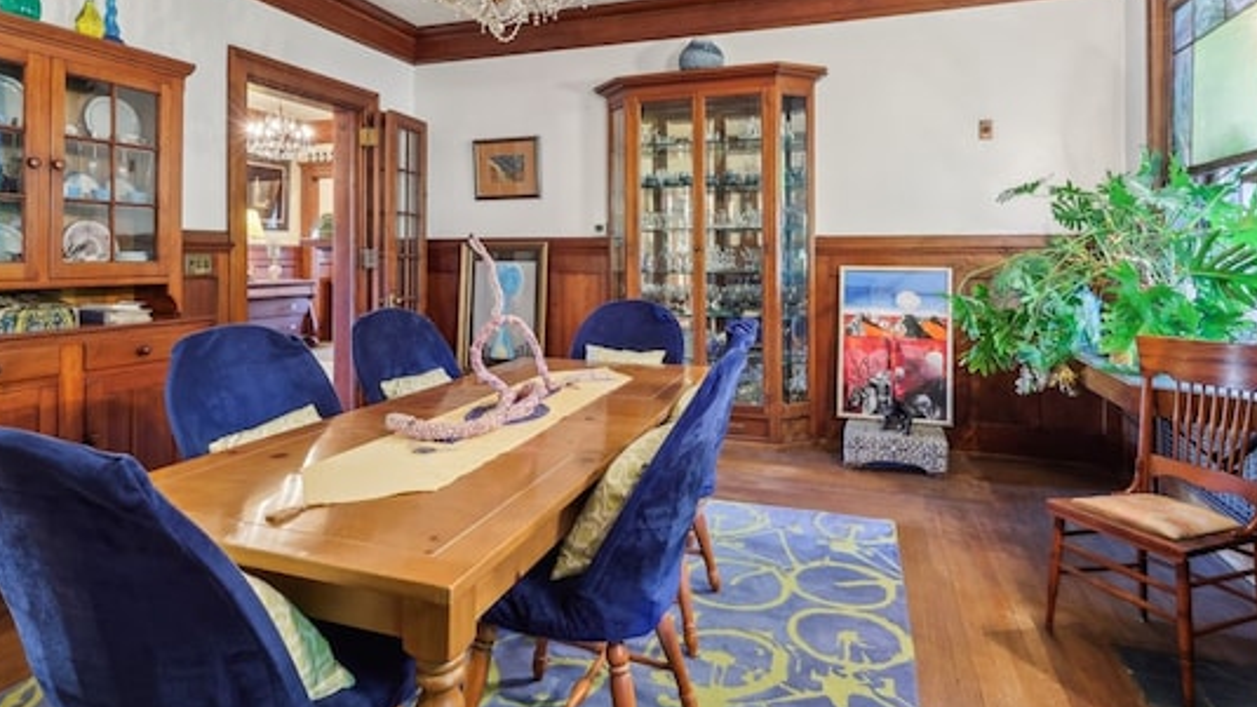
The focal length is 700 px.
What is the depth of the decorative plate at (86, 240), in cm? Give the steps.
Edges: (62, 240), (111, 240)
Actual size ≈ 19.8 cm
Size in the image = 111 - 62 = 49 px
Distance from the camera = focal length * actual size / size in the image = 700 * 19.8 / 49 = 282.9 cm
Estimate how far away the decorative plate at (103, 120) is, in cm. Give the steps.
Edges: (82, 119), (140, 119)
Actual size ≈ 24.0 cm
Size in the image = 140 - 82 = 58 px
Distance from the camera = focal length * actual size / size in the image = 700 * 24.0 / 58 = 289.7 cm
